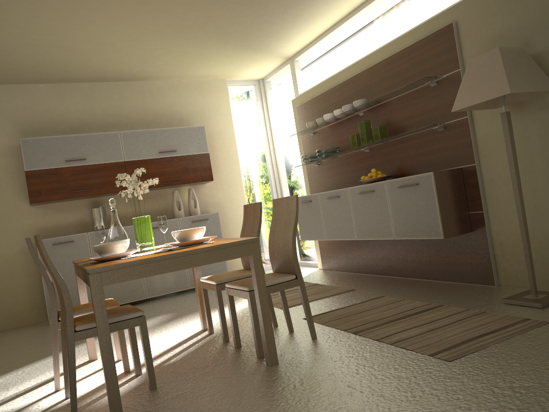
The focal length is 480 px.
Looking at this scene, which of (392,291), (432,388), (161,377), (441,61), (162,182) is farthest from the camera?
(162,182)

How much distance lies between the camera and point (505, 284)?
3.96m

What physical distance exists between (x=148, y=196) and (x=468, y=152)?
168 inches

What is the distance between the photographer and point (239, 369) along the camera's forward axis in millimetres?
2931

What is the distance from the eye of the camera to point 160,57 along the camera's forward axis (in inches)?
230

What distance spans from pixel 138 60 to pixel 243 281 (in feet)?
12.2

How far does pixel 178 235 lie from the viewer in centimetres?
310

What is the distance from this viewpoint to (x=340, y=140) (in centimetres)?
569

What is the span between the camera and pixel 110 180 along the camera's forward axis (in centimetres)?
606

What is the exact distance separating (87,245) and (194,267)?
2.41 metres

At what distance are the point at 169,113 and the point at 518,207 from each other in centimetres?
490

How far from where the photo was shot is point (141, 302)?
621 cm

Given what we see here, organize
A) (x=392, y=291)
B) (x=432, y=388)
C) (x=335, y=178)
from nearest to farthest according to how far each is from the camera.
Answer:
(x=432, y=388), (x=392, y=291), (x=335, y=178)

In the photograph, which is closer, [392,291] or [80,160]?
[392,291]

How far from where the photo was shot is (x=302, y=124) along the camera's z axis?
6403mm

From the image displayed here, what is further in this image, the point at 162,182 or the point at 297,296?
the point at 162,182

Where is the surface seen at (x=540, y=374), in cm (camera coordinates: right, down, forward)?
(122, 78, 219)

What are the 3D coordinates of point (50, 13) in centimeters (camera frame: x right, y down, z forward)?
(-201, -173, 427)

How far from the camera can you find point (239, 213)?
7.16m

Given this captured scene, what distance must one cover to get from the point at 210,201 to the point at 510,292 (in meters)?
4.34

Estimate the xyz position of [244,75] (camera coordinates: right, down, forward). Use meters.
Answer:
(-0.46, -1.97, 7.19)

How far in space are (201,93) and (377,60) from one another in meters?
3.00

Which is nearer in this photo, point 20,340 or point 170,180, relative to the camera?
point 20,340
